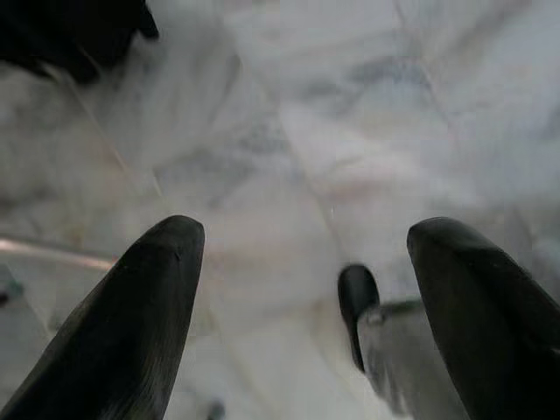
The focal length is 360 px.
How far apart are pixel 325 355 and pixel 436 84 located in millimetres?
530

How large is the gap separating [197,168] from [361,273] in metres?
0.356

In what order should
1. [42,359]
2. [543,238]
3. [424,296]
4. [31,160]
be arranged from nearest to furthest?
[42,359], [424,296], [543,238], [31,160]

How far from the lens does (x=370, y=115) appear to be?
652 mm

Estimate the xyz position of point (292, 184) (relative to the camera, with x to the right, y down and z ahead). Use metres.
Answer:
(0.015, -0.047, 0.652)

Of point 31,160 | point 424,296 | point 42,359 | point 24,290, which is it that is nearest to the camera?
point 42,359

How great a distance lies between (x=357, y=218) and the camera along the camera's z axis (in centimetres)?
64.2

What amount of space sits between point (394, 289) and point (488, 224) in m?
0.203

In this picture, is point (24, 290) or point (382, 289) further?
point (24, 290)

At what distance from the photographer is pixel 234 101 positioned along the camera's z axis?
0.670 meters

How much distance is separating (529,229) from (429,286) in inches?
26.29

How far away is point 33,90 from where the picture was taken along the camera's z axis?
0.838m

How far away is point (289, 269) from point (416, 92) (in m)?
0.399

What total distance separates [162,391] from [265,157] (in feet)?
1.978

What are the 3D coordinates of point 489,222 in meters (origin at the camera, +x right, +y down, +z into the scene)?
(0.363, 0.022, 0.630)

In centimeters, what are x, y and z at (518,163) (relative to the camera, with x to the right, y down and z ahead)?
(41.7, -8.4, 63.4)

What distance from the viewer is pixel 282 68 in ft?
2.187

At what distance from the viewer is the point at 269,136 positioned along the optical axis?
0.660 m

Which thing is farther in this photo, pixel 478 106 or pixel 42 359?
pixel 478 106

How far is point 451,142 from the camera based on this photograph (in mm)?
642

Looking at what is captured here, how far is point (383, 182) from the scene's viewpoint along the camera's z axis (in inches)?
25.32

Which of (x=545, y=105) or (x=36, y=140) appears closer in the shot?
(x=545, y=105)

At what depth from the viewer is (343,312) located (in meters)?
0.625
